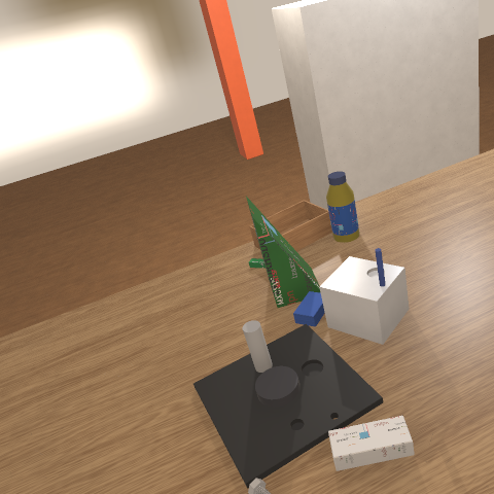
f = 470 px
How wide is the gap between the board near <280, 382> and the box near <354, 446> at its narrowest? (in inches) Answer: 0.3 inches
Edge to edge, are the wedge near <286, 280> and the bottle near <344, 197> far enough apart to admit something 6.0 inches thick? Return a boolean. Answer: false
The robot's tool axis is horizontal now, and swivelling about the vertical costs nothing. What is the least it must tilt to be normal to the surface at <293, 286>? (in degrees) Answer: 0 degrees
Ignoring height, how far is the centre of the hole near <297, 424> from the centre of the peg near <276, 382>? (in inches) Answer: 2.3 inches
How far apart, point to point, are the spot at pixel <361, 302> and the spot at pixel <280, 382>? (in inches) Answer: 5.5 inches
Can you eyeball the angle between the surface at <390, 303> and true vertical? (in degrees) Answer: 0 degrees
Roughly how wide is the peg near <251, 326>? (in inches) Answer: 0.9 inches
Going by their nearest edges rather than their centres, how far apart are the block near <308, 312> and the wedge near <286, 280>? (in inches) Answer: 0.3 inches
